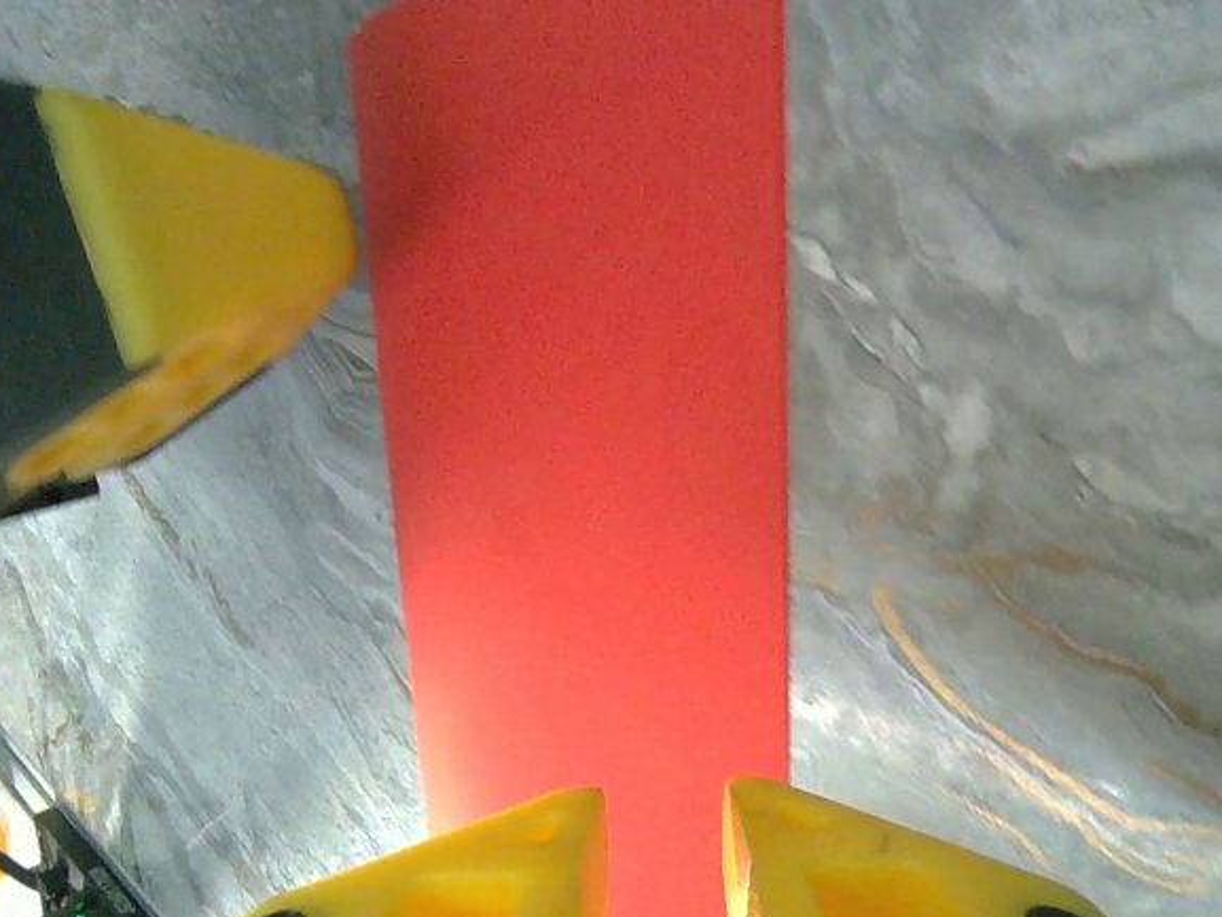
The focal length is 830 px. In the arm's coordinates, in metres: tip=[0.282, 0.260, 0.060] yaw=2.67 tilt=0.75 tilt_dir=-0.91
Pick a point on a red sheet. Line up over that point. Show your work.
Red sheet: pixel (577, 174)
Going straight down, the gripper lands at: (849, 705)
Error right in the picture ≈ -0.050 m
Error up in the picture ≈ 0.085 m
Picture right, in the arm's axes = (cos(yaw), sin(yaw)) = (cos(2.67), sin(2.67)) = (-0.891, 0.454)
Picture up, in the arm's axes = (-sin(yaw), cos(yaw)) = (-0.454, -0.891)
Move = error right × picture right + error up × picture up = -0.050 × (-0.891, 0.454) + 0.085 × (-0.454, -0.891) = (0.006, -0.098) m
Target = tip + move = (0.282, 0.260) + (0.006, -0.098) = (0.288, 0.162) m
Length of the move = √(0.006² + (-0.098)²) = 0.098 m
Already lined up (within 0.02 m)? 0.098 ≥ 0.02, so no
